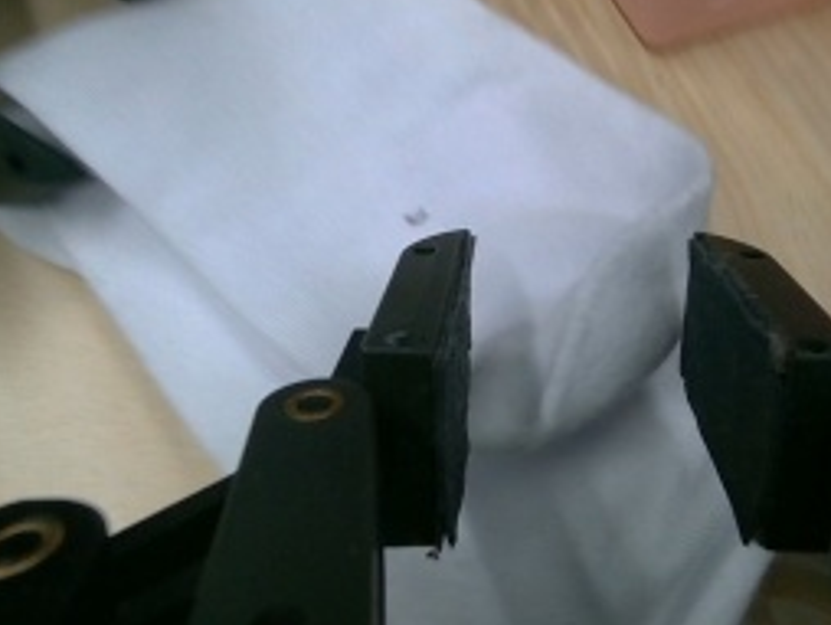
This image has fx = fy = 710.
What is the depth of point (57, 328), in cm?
13.9
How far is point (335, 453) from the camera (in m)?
0.061
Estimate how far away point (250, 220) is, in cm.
12.7
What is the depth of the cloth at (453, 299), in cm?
13.7
